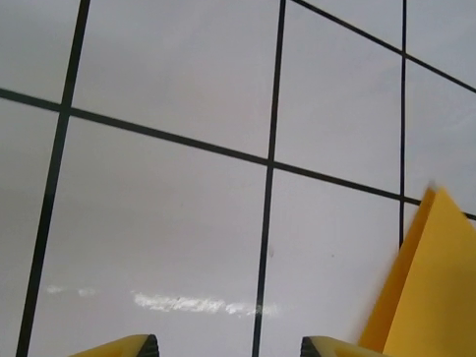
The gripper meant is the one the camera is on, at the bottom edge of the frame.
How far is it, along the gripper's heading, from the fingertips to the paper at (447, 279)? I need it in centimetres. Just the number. 14.1
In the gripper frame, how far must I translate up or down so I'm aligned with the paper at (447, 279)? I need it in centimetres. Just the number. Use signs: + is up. -8.1
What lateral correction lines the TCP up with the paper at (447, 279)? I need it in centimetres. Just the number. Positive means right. 14.6
